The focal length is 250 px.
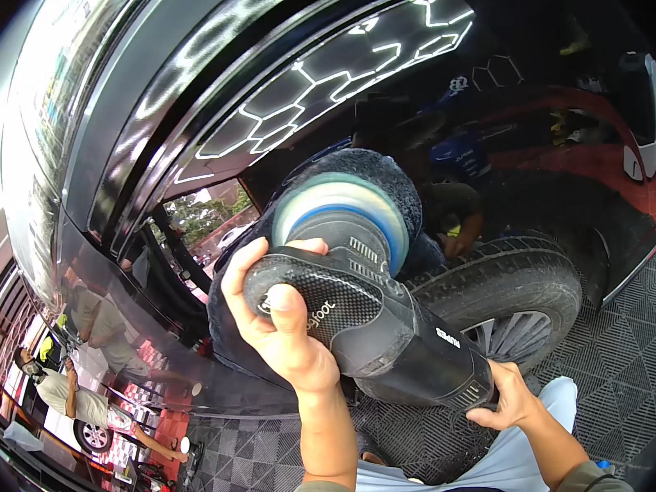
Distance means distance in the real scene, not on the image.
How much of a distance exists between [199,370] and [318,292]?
7.322 feet

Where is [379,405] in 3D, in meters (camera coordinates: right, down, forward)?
(0.221, 0.676, 0.903)

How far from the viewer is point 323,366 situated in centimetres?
15.8

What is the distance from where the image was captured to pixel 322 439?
0.677ft

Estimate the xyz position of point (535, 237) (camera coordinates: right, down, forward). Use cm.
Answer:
(42.4, -2.3, 38.6)

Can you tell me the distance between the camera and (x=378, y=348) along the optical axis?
0.154 meters

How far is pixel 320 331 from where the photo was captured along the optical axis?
166 millimetres

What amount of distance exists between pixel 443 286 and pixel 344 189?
0.277 m

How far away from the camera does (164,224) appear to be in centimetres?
111.0

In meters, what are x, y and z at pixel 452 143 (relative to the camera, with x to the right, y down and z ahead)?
(0.268, -0.225, 0.465)

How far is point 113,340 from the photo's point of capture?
122.5cm

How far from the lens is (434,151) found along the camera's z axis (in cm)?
47.1

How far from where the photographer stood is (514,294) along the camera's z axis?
1.136 feet

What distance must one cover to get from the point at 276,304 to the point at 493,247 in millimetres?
416

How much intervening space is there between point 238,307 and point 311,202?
11.8 cm

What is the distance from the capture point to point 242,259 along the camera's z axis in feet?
0.484

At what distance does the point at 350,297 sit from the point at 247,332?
0.251 ft
